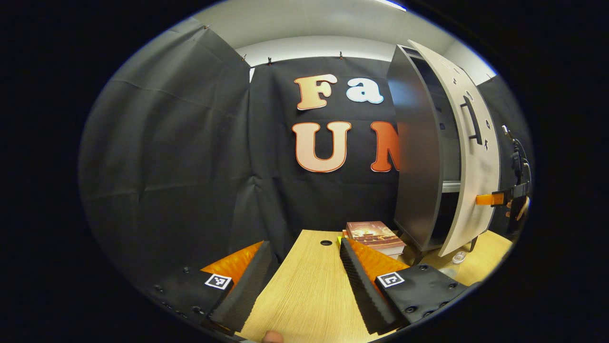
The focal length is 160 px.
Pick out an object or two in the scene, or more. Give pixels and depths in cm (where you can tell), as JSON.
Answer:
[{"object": "table", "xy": [304, 290]}, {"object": "black bar handle", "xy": [473, 119]}, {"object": "grey cabinet", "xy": [418, 157], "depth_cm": 41.6}, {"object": "small round pale disc", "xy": [459, 257]}]

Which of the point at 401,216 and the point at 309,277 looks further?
the point at 401,216

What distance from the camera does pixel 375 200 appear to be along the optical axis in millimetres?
761

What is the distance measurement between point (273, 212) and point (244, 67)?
3.929 ft

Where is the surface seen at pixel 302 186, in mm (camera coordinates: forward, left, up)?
(867, 7, -81)

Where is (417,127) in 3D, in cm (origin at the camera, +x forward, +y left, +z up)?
(40.2, -40.2, 18.6)

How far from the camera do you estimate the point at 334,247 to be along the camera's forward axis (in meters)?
0.590

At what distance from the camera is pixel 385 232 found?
1.582 ft

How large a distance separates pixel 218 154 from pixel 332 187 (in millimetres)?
624

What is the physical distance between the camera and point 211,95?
55.0 cm

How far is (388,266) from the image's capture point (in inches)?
3.05

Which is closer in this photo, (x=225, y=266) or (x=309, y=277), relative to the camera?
(x=225, y=266)

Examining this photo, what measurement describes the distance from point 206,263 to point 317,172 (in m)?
0.775

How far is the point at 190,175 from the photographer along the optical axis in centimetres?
47.3

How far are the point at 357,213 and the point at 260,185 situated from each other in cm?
59.0

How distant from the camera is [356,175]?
0.782 metres

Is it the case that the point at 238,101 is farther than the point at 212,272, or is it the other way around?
the point at 238,101

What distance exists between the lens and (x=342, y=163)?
0.797m
